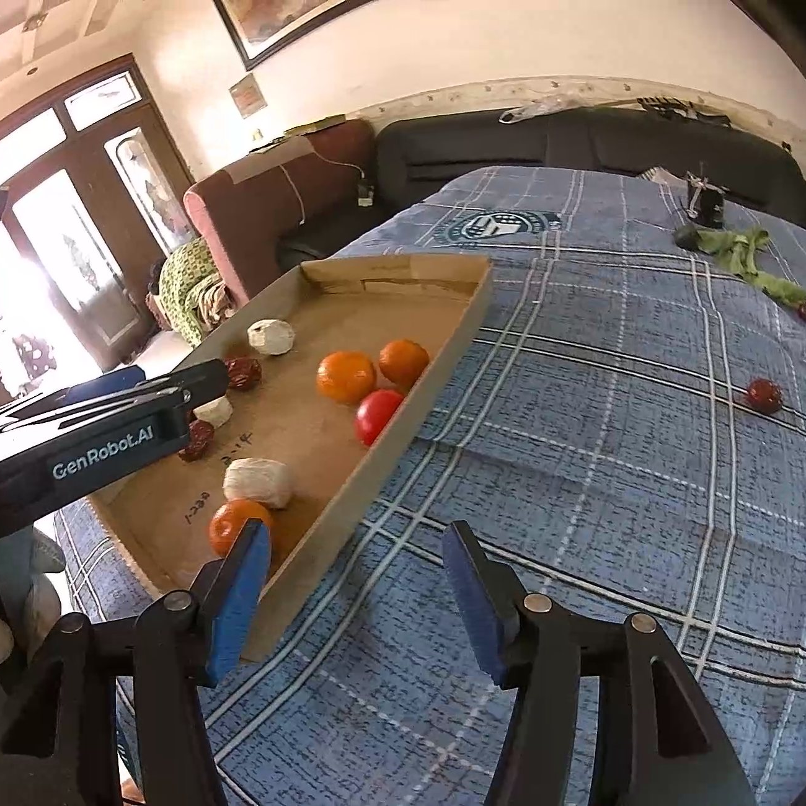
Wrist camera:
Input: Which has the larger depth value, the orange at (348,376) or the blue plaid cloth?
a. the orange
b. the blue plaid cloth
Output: a.
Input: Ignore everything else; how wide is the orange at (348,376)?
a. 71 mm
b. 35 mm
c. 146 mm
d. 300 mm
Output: b.
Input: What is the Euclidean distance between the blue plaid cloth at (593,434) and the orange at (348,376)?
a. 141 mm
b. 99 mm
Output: a.
